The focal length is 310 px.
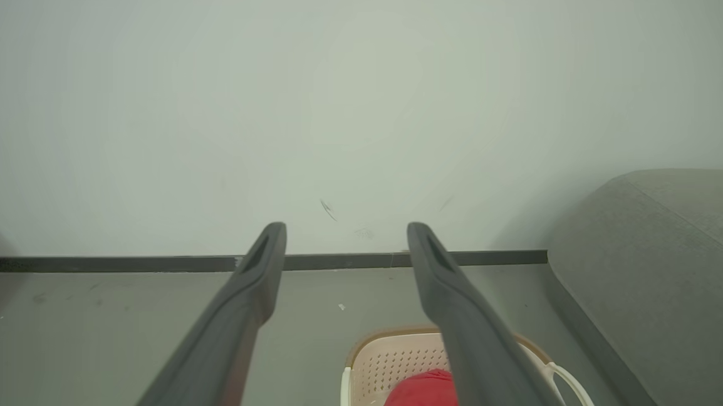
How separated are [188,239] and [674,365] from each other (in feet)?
2.725

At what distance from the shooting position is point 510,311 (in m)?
0.670

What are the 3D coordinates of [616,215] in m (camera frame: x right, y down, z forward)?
(0.416, 0.021, 0.501)

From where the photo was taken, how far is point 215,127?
20.06 inches

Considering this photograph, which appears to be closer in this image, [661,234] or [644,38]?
[661,234]

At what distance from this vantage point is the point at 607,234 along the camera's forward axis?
50.8 centimetres

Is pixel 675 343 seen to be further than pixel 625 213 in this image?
No

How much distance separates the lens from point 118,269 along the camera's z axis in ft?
2.078

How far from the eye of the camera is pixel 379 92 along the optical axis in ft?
1.663

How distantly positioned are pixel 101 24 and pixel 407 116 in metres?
0.486

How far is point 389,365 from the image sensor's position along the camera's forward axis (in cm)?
46.6

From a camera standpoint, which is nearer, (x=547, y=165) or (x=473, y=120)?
(x=473, y=120)

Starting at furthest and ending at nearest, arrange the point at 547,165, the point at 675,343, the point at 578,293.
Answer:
the point at 547,165 → the point at 578,293 → the point at 675,343

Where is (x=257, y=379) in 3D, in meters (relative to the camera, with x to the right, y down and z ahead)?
(-0.168, 0.287, 0.501)

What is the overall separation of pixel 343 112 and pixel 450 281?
47.3 cm

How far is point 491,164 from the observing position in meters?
0.613

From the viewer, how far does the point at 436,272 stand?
0.088m

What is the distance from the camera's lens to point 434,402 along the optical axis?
0.405 meters

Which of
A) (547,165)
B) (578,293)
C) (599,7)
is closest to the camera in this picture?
(599,7)

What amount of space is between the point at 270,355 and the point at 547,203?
64.8 cm

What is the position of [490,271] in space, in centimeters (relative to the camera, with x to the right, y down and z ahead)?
(31.5, 16.6, 76.1)

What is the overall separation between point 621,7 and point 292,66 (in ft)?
1.741

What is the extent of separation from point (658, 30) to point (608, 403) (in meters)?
0.639
